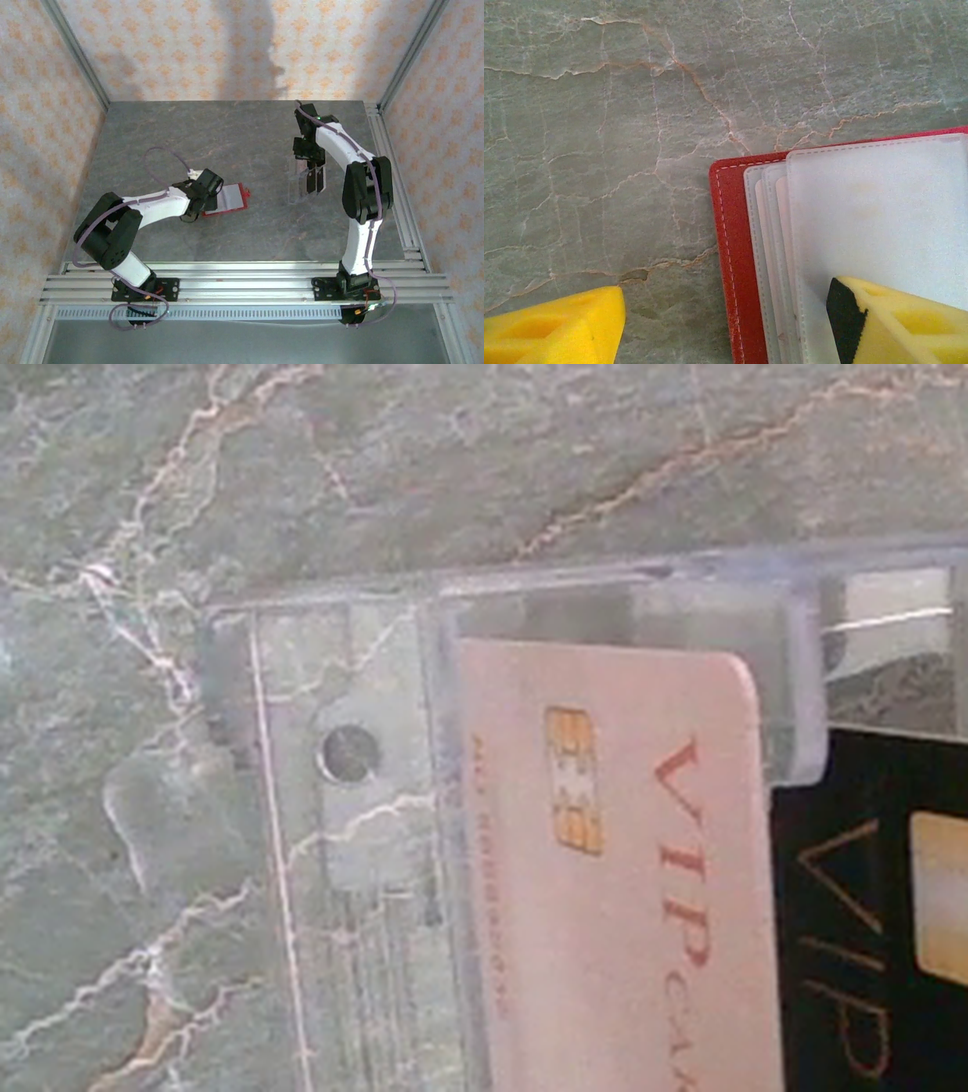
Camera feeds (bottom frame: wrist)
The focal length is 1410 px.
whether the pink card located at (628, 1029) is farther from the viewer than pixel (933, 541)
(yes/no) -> No
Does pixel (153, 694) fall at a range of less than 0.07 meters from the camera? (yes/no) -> No
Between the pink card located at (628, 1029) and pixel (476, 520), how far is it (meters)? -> 0.074 meters
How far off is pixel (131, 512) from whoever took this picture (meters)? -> 0.162 meters
